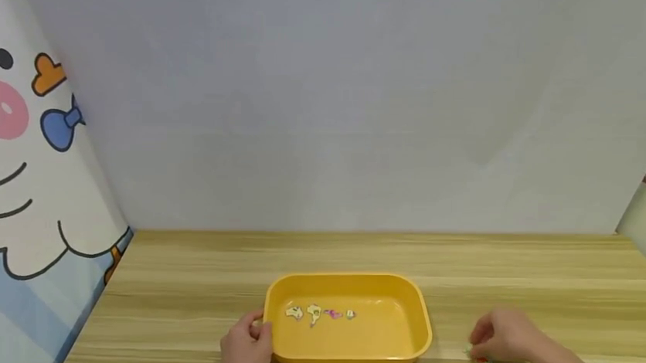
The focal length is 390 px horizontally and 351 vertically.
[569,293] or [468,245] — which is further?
[468,245]

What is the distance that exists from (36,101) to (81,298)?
36.8cm

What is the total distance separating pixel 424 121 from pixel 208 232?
49.2 centimetres

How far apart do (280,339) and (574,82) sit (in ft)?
2.17

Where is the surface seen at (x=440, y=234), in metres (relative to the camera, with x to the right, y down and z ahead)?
(0.235, 0.120, 0.798)

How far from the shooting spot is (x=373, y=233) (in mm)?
798

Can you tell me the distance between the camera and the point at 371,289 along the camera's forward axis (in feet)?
2.18

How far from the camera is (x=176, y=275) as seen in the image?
28.21 inches

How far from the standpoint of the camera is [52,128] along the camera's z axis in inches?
24.70

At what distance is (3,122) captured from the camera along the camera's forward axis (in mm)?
534

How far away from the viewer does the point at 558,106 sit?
2.303 ft

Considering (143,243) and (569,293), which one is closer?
(569,293)

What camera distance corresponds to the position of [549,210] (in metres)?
0.80

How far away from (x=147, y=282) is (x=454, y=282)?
1.851 ft

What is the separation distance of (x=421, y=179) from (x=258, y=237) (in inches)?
13.63

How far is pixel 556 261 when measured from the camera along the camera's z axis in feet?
2.44

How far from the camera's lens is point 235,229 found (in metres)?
0.82

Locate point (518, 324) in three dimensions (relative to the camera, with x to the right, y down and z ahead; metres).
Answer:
(0.259, 0.211, 0.522)

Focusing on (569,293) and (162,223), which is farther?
(162,223)

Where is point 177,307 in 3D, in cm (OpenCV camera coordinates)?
(-25.9, 24.8, 66.4)

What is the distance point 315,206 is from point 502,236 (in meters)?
0.38
